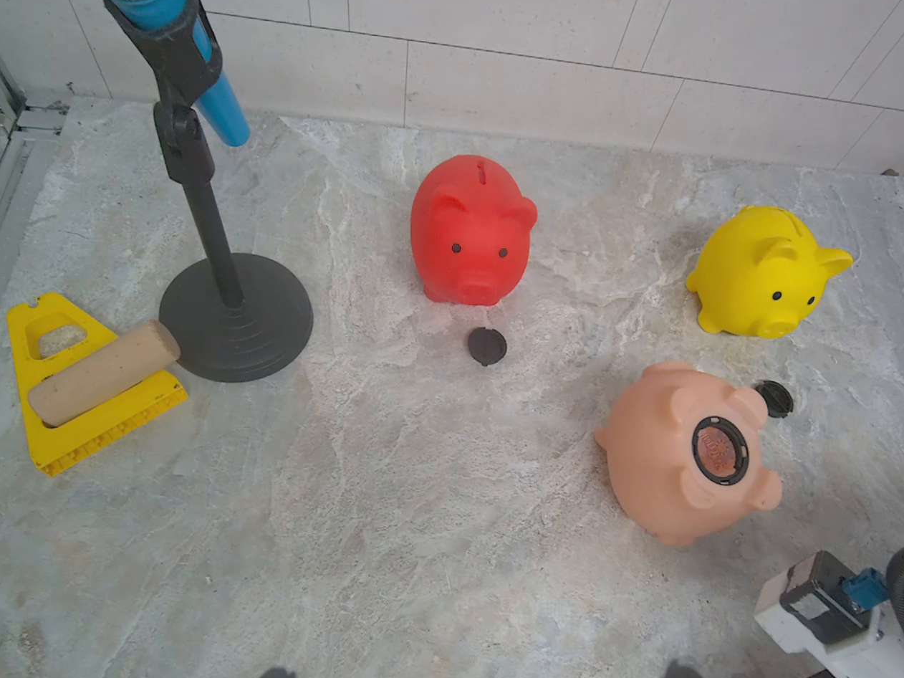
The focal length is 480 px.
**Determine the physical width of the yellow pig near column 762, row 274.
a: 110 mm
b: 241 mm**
a

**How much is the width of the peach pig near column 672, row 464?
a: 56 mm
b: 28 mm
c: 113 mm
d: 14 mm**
c

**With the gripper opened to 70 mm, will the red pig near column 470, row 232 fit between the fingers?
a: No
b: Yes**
a

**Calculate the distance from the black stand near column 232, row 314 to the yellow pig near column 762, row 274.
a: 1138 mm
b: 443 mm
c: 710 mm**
b

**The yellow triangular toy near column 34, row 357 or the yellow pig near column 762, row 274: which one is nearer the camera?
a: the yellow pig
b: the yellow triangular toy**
b

